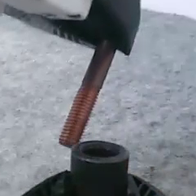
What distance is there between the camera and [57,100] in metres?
0.29

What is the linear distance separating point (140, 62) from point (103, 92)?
69mm

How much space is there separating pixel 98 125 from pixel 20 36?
0.20 m

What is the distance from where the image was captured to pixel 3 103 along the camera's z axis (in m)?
0.29

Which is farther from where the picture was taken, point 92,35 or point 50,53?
point 50,53

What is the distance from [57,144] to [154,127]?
69 millimetres

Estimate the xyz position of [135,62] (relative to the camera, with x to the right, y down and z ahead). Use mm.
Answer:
(36, -34, 351)

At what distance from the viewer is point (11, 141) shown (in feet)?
0.82

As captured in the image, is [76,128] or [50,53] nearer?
[76,128]

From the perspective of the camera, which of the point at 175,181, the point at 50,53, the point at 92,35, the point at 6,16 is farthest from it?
the point at 6,16

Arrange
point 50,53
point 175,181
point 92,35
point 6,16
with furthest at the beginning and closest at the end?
1. point 6,16
2. point 50,53
3. point 175,181
4. point 92,35

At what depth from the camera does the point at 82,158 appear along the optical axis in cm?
11.3

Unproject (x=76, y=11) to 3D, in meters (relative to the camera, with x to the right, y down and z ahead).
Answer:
(-0.007, -0.026, 0.111)

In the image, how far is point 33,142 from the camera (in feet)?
0.81

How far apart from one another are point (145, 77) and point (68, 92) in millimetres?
70

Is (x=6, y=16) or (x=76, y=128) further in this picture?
(x=6, y=16)

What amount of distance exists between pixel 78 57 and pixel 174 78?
10.1 centimetres

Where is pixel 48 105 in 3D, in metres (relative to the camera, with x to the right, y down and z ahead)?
(-0.038, 0.006, 0.287)

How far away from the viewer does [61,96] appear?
299 mm

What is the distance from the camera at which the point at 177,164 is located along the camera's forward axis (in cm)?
22.1

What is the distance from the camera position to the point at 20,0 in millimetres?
103

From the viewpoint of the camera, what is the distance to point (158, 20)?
0.45 m

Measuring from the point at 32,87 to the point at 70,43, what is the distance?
100 mm
